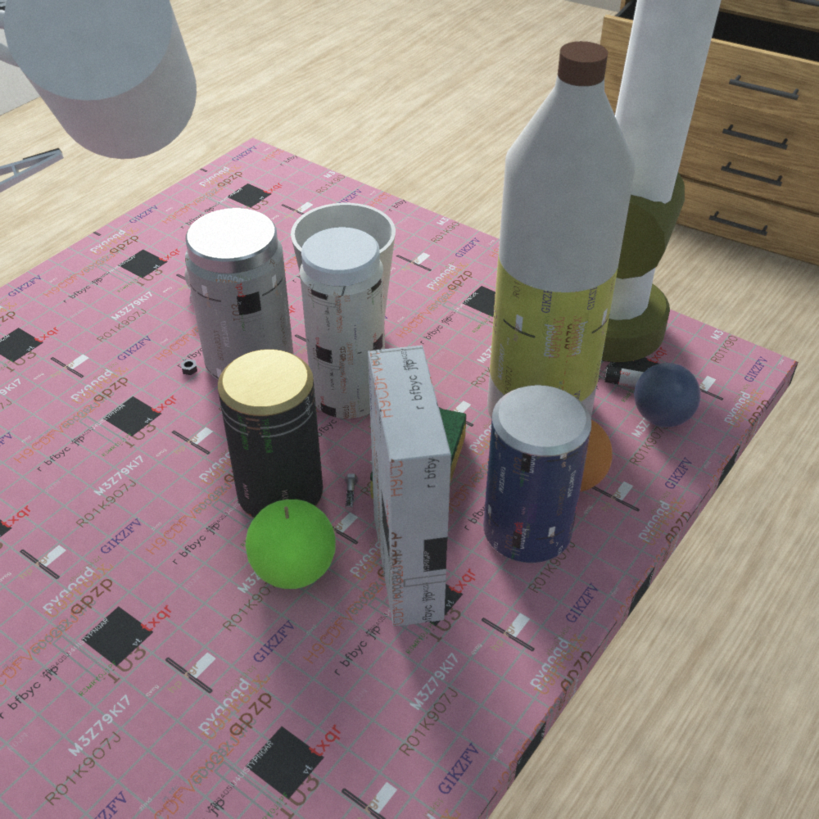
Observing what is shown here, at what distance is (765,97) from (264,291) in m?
1.636

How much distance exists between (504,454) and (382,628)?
0.149 meters

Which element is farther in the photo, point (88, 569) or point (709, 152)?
point (709, 152)

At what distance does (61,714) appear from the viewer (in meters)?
0.652

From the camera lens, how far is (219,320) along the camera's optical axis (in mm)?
817

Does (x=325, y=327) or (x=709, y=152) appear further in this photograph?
(x=709, y=152)

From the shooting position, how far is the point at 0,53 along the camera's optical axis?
0.616 metres

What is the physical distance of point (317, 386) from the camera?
82.5cm

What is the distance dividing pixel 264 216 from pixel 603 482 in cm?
34.4

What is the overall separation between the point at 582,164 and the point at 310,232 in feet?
0.954

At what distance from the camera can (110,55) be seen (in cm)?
55.5

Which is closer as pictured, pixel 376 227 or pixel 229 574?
pixel 229 574

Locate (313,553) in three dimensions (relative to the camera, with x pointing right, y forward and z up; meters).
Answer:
(-0.065, 0.689, -0.098)

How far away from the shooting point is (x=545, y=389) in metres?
0.692

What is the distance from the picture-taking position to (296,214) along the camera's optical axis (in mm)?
1061

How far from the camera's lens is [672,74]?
28.47 inches

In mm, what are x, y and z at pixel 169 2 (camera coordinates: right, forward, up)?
(-133, 560, 225)

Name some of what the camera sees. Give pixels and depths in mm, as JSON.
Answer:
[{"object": "bolt", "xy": [350, 490], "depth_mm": 778}]
